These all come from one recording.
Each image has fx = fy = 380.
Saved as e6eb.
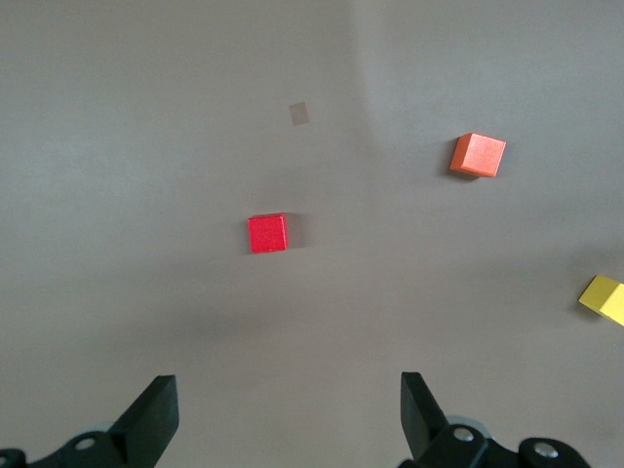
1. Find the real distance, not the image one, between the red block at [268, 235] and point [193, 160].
Straight line: 16.3 centimetres.
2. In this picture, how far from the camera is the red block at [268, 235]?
Roughly 51.9 centimetres from the viewpoint.
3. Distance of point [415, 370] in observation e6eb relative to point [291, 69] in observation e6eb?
I get 49.4 centimetres.
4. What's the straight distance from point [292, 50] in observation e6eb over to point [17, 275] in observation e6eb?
About 54.1 centimetres apart.
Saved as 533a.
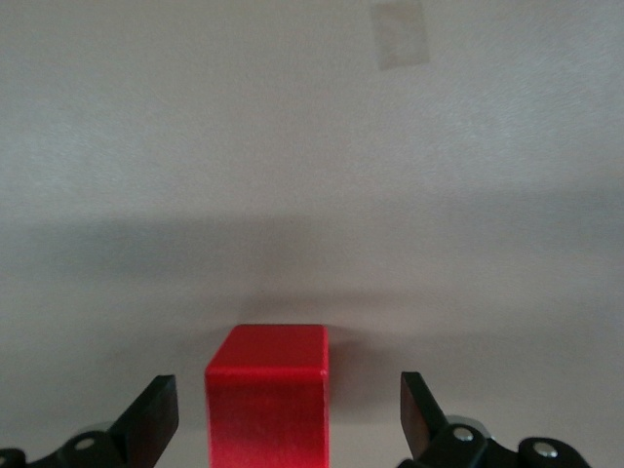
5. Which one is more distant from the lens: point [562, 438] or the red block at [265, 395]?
Farther: point [562, 438]
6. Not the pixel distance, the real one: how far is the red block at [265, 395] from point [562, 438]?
Roughly 16.2 centimetres.
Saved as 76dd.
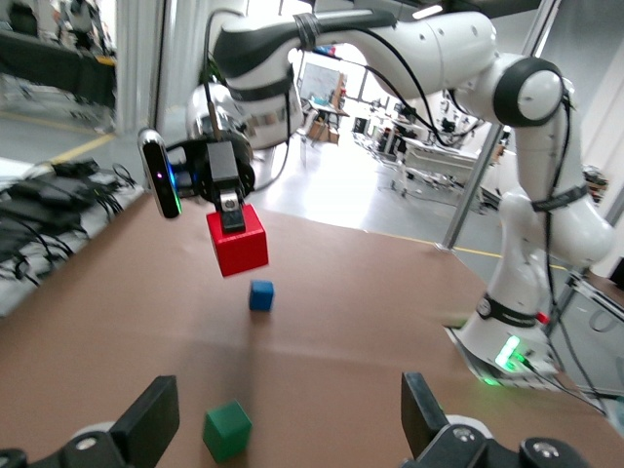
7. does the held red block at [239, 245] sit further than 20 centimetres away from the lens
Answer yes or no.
Yes.
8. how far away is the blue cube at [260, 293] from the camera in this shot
The depth is 86.0 centimetres.
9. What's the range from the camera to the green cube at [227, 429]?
It's 51.2 centimetres away.
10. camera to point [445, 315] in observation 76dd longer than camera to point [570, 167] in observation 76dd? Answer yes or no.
Yes.
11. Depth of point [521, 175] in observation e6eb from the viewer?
Looks like 55.0 centimetres.
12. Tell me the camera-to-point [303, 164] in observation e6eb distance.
Around 55.3 centimetres.
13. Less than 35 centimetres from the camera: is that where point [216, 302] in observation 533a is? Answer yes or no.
Yes.
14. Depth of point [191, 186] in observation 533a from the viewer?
18.4 centimetres.
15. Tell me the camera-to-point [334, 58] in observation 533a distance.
Around 17.4 centimetres.
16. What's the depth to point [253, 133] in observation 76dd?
I'd estimate 53.4 centimetres.
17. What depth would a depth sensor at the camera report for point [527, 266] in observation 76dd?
Its depth is about 80.7 centimetres.
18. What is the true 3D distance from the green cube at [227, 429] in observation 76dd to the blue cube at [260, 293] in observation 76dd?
Roughly 37.3 centimetres in a straight line.
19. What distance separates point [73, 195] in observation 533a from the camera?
Looks like 18.6 centimetres.
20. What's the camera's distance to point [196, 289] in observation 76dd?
I'd say 90.0 centimetres.
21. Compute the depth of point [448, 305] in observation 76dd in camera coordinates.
Maybe 112.2 centimetres.
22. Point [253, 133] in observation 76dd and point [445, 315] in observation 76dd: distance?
About 78.4 centimetres.
